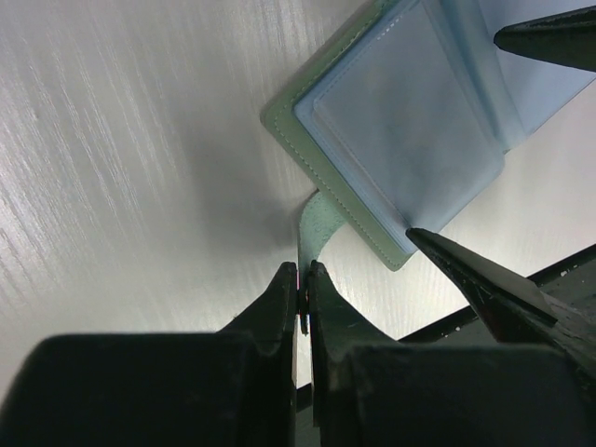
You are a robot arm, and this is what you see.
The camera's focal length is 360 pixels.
- Point (x=495, y=104) is how far from the camera?
- 0.161 metres
- Point (x=338, y=32) is how far from the camera?
- 0.128 metres
- Point (x=456, y=245) is how far from the camera?
- 0.155 metres
- Point (x=462, y=15) is how far from the camera?
- 0.138 metres
- Point (x=40, y=288) is how far from the camera?
- 0.121 metres
- Point (x=480, y=39) is how far from the camera?
- 0.145 metres
- Could you tell me how far apart point (x=270, y=125) and point (x=480, y=39) really are?
- 0.093 metres
